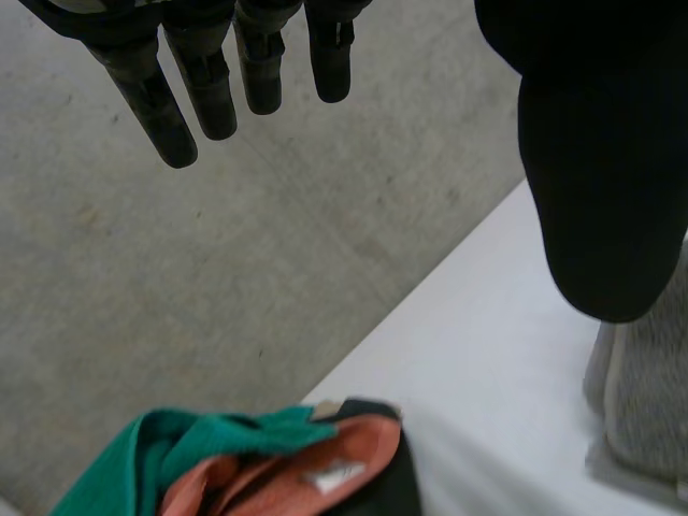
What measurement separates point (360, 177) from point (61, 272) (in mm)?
455

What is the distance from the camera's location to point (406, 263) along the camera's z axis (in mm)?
720

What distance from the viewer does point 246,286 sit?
64.2 cm

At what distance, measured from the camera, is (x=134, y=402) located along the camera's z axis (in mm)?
598

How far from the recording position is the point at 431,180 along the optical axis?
2.403 ft

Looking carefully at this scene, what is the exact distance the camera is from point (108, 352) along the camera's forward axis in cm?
58.7

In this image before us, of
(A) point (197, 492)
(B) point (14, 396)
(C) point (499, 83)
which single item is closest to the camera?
(A) point (197, 492)

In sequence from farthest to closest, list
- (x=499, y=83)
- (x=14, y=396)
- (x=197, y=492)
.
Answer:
1. (x=499, y=83)
2. (x=14, y=396)
3. (x=197, y=492)

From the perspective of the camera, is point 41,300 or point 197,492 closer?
point 197,492

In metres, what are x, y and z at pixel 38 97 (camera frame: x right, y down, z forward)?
(-0.409, -0.219, 0.557)

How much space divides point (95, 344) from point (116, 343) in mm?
27

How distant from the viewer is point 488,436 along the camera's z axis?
0.34 m

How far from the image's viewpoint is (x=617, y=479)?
0.25 m

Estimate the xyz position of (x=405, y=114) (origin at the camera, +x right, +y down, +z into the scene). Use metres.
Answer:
(0.103, -0.250, 0.716)

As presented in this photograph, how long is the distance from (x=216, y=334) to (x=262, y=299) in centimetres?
8.6

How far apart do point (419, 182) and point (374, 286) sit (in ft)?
0.64

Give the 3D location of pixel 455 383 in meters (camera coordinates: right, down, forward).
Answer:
(0.111, 0.123, 0.425)

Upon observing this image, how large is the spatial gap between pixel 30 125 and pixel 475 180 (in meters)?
0.69

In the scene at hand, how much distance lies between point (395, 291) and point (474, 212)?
0.21 m

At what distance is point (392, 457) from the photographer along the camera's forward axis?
0.35 m

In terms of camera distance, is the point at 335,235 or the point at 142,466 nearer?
the point at 142,466

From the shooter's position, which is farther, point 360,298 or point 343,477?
point 360,298

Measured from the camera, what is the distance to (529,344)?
39.3cm
